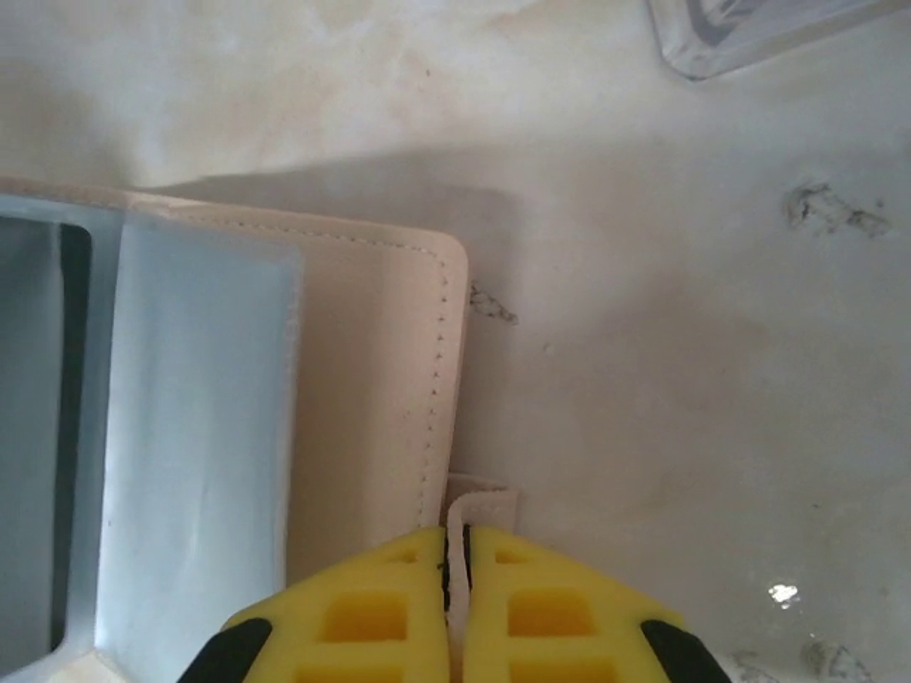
Say whether the arm needs to shift left or right to align with the card holder at (373, 370).
[1] left [2] right
-> [1]
gripper cam: up or down to line up with the card holder at (373, 370)?
[1] down [2] up
-> [2]
how far sideways is the thin pale strip at (483, 501) from the tool tip
-> 0.4 cm to the right
How far is it, along the gripper's heading, from the fingertips to the thin pale strip at (483, 501)?
-> 0.8 cm
Depth of the card holder at (373, 370) from the viewer?
[1] 9.9 cm [2] 20.5 cm
-> [1]
Vertical offset of the thin pale strip at (483, 501) w.r.t. gripper axis, end-effector frame.
-> 0.5 cm up
